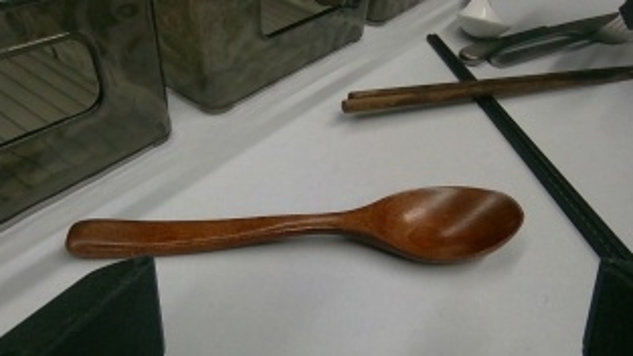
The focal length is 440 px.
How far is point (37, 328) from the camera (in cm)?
6.1
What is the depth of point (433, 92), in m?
0.26
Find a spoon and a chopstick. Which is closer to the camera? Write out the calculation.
Spoon: pixel (439, 225), depth ≈ 19.1 cm
Chopstick: pixel (371, 100), depth ≈ 24.6 cm
Compare the depths: 19.1 < 24.6
Answer: spoon
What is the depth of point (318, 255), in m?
0.18
